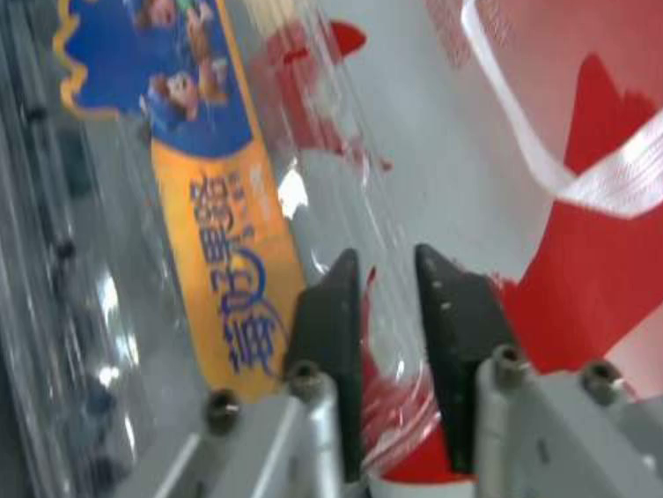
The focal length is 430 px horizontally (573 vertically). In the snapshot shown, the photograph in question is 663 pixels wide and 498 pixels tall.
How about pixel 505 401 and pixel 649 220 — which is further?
pixel 649 220

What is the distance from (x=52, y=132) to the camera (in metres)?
0.172

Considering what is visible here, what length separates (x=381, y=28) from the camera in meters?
0.276

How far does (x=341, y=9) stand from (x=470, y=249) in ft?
0.518

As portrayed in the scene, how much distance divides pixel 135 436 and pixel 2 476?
0.134 ft

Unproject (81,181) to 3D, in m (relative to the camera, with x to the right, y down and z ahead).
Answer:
(-0.100, -0.020, 0.175)

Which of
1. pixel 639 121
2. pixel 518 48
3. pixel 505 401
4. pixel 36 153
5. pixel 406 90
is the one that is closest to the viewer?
pixel 505 401

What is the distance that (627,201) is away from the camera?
0.163 meters

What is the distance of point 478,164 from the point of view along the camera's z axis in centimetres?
23.2

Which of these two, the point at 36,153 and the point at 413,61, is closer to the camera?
the point at 36,153

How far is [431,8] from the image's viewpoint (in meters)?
0.257

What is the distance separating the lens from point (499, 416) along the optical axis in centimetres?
8.8

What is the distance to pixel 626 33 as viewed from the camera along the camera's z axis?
195mm

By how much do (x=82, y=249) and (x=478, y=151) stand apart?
192 millimetres

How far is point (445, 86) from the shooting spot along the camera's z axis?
0.245 meters

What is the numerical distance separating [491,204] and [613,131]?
0.202ft

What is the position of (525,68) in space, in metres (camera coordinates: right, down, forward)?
(0.102, -0.071, 0.220)
